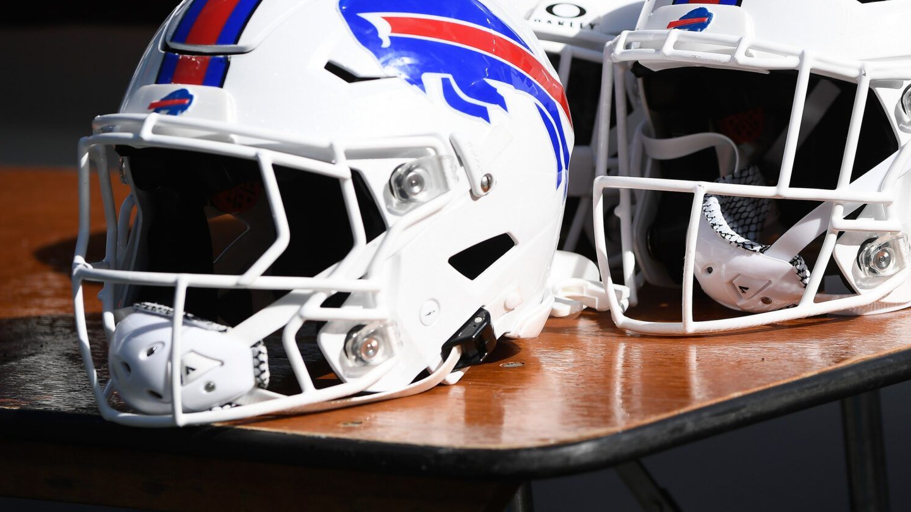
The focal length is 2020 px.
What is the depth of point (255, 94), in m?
1.14
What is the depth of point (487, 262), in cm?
121.7
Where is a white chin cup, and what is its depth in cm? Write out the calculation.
Pixel: (199, 362)
Edges: (109, 353), (266, 373)
Apparent size = sqrt((266 - 109)^2 + (373 - 353)^2) = 158 px
Physical size: about 8.7 cm
Distance from the camera = focal length * physical size / apparent size = 2020 * 8.7 / 158 = 111.2 cm
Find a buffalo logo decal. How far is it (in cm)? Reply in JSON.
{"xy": [455, 49], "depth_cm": 119.4}
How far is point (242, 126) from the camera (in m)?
1.12
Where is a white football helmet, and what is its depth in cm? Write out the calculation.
Pixel: (322, 188)
Edges: (101, 406), (505, 8)
Apparent size = sqrt((505 - 101)^2 + (406 - 8)^2) = 567 px
Physical size: about 32.8 cm
Distance from the camera = focal length * physical size / apparent size = 2020 * 32.8 / 567 = 116.9 cm
